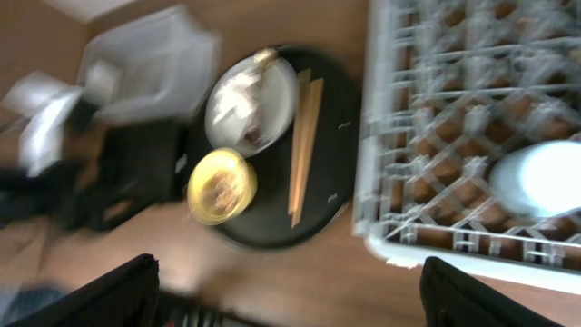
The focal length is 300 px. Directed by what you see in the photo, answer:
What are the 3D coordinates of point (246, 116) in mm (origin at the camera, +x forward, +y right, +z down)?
(556, -78, -87)

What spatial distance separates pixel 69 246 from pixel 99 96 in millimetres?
406

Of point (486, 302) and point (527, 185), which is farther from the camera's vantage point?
point (527, 185)

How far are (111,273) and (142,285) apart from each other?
0.47 inches

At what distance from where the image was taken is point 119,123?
71.5cm

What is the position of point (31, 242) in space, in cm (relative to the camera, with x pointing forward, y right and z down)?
(81.9, -72.0, 22.5)

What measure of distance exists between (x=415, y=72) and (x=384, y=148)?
0.379 feet

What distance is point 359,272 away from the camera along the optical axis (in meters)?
0.42

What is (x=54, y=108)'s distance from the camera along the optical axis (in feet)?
0.85

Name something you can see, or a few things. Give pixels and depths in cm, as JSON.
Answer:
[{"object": "light blue cup", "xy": [540, 177], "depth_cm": 25.0}]

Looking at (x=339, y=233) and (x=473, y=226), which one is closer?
(x=473, y=226)

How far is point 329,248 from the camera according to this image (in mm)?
441

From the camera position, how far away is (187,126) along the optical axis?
2.015 feet

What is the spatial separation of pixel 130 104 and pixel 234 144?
0.748 ft

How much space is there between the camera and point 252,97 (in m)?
0.55

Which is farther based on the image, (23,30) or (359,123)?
(23,30)

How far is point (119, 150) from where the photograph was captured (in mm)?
680

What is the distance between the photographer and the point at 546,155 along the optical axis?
0.25m
